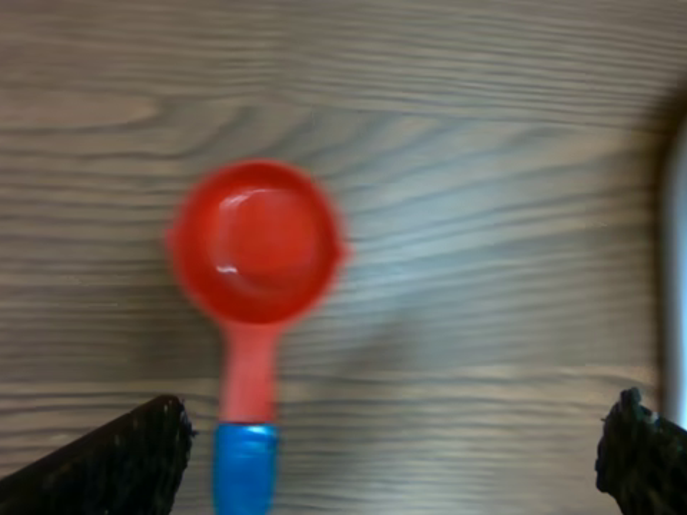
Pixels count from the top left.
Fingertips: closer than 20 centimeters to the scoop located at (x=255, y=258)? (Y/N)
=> Y
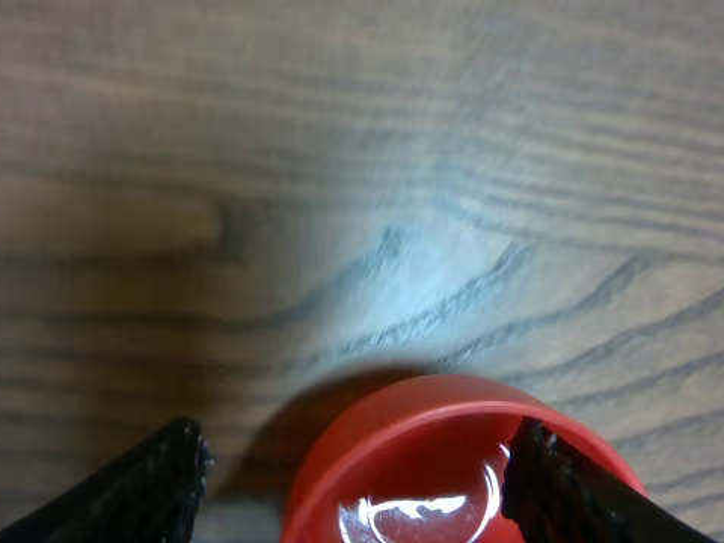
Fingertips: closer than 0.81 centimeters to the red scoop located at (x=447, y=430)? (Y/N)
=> N
